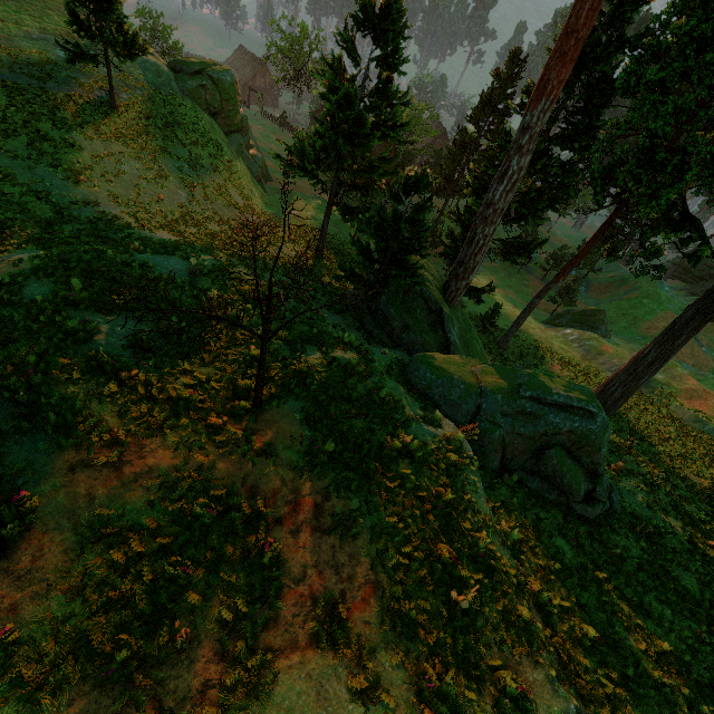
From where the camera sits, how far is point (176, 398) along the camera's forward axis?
26.9ft

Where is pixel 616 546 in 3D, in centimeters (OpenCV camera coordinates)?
(932, 679, 1283)

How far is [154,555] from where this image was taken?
236 inches

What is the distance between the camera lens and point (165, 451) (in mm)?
7109

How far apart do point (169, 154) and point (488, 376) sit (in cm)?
2724

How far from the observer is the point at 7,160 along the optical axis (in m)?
17.4

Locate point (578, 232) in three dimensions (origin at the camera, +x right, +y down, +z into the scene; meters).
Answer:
(46.25, -25.98, 74.56)

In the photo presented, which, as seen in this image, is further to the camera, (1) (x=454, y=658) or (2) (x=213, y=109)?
(2) (x=213, y=109)

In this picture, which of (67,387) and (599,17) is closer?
(67,387)

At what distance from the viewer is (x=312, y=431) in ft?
29.8

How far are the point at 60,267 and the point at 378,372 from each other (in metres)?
10.8

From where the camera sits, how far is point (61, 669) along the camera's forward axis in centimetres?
483

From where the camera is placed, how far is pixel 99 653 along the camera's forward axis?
16.5 ft

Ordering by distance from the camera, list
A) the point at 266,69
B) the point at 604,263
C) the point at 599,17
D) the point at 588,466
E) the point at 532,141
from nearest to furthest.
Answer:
the point at 588,466 < the point at 532,141 < the point at 599,17 < the point at 604,263 < the point at 266,69

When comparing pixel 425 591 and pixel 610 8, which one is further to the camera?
pixel 610 8

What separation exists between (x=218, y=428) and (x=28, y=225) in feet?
51.4

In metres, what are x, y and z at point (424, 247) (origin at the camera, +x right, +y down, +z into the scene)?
(3.29, -5.36, 17.41)

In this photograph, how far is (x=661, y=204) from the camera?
19.1 metres

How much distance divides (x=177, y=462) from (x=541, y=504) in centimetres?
1221

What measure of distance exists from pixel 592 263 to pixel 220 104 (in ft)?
178

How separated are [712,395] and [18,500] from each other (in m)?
43.9

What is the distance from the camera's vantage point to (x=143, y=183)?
22562mm

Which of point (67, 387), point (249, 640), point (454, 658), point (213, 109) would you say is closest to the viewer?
point (249, 640)
